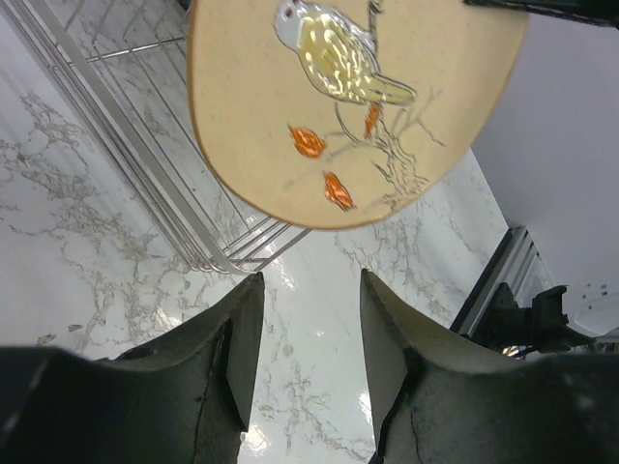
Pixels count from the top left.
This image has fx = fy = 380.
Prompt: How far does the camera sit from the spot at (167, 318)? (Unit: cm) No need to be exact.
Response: 33 centimeters.

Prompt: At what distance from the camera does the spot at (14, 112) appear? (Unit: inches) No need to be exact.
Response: 11 inches.

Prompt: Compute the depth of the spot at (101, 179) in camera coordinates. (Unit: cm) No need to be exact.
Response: 32 centimeters.

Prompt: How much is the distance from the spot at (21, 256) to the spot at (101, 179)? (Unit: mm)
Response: 84 millimeters.

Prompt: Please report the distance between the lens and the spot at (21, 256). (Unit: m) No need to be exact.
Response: 0.27 meters.

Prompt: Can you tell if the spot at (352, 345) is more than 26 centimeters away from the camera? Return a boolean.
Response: True

